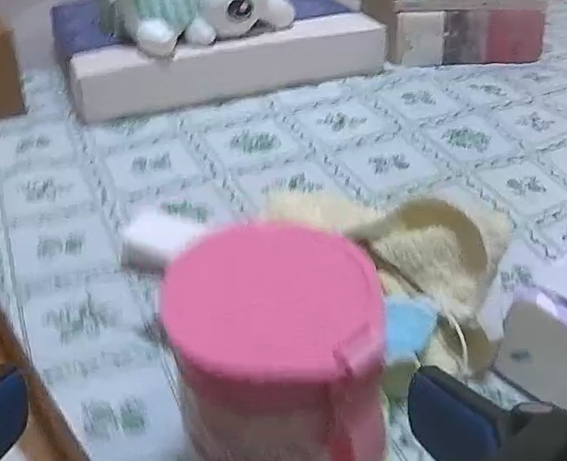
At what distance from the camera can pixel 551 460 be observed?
0.078m

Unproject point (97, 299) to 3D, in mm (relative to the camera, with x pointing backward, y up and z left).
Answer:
(-424, -48, 128)

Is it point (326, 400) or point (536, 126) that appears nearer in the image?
point (326, 400)

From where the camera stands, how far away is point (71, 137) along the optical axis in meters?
0.601

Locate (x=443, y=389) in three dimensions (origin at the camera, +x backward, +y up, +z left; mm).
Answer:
(-120, -31, -32)

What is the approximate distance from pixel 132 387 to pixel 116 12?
17.56 inches

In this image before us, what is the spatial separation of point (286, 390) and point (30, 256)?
0.301 m

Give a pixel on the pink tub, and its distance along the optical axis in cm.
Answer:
(276, 361), 22.3 cm

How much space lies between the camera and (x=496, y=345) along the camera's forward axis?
0.368m

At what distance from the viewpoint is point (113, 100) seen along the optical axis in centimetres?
61.6

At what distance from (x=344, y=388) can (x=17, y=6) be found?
930 mm

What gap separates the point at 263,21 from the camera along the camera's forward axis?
26.90 inches

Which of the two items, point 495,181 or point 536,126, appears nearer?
point 495,181

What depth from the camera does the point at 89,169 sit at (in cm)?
55.7

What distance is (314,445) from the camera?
0.827ft

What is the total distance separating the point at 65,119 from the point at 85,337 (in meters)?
0.316

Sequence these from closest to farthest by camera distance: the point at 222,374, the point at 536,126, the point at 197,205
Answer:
the point at 222,374 < the point at 197,205 < the point at 536,126

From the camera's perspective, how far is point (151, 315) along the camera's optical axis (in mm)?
418
